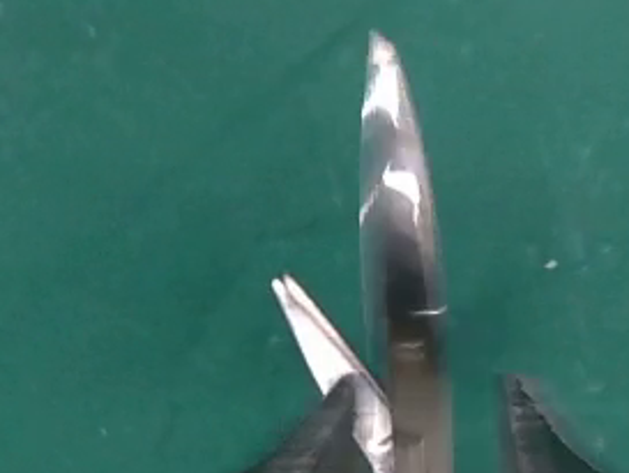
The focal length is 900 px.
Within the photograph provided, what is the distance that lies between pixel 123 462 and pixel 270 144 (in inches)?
2.98

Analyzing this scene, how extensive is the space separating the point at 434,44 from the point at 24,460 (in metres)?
0.12

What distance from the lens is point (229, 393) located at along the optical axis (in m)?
0.20

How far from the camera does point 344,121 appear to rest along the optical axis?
184 millimetres

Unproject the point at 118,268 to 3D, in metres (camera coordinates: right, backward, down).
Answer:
(-0.039, -0.196, 0.007)

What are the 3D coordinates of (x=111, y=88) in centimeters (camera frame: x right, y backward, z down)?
(-4.0, -19.0, -3.0)

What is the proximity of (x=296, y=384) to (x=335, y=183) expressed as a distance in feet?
0.14

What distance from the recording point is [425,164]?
0.18 metres

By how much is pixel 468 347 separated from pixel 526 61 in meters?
0.06

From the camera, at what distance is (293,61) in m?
0.18

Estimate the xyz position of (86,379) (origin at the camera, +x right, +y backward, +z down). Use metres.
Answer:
(-0.047, -0.201, 0.030)

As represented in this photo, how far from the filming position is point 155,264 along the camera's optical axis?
19.5 centimetres

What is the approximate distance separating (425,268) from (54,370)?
3.20 inches

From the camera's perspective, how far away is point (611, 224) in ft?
0.59

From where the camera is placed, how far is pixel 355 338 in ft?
0.63

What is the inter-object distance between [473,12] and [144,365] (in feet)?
0.33

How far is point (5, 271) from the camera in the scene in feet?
0.66

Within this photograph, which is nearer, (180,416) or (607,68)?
(607,68)

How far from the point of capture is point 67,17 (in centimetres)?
19.0
